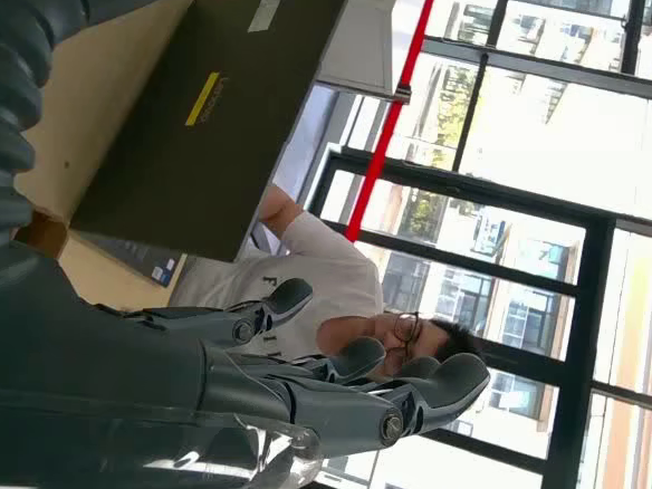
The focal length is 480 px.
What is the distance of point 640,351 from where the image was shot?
140.69 inches

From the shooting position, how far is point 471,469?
11.426 feet

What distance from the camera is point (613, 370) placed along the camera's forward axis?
11.748 feet

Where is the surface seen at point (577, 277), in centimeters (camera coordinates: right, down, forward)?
(205.9, 26.9, 379.1)

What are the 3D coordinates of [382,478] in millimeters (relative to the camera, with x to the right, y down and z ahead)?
(429, 1762, 3582)

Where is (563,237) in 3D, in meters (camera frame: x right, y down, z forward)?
(2.000, -0.062, 3.918)

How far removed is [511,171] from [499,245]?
2.263 feet

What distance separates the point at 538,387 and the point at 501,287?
2.735 ft

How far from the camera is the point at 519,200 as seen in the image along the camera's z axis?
4.05 m

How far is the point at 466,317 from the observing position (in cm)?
390.8

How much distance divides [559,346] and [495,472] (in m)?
1.08

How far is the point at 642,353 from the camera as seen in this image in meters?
3.56

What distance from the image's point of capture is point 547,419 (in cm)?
347.5

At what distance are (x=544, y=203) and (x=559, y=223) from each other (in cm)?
21.5

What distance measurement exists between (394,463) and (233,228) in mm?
3624

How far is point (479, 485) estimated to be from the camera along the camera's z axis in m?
3.43

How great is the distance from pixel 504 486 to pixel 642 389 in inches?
51.25

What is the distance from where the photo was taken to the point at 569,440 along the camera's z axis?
3.35m
